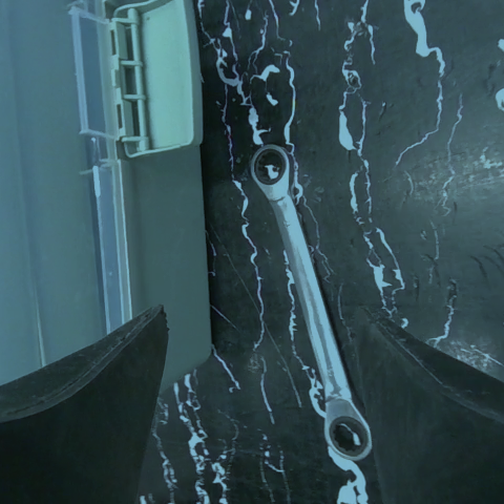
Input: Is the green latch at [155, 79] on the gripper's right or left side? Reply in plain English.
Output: To center on the green latch at [155, 79], the arm must translate left.
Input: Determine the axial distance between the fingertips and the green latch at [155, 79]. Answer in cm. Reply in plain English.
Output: In the pointing direction, the distance still to close between the jaws and the green latch at [155, 79] is 17 centimeters.
